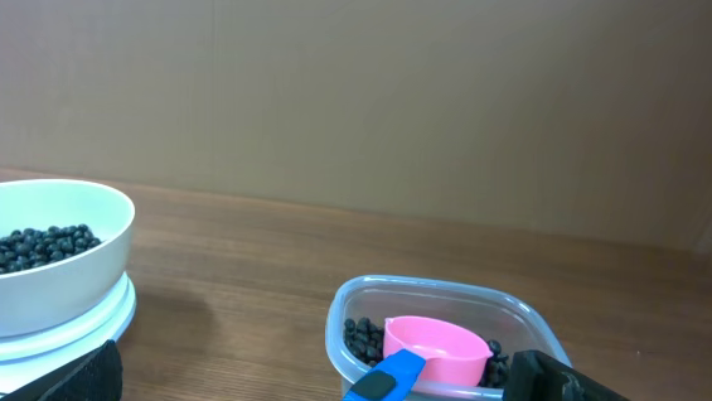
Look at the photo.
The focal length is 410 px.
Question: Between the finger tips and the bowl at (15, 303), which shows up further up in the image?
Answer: the bowl at (15, 303)

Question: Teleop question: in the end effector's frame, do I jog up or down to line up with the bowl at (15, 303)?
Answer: down

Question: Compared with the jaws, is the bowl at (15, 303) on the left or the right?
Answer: left

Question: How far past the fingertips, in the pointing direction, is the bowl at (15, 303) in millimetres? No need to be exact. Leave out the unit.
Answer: 141

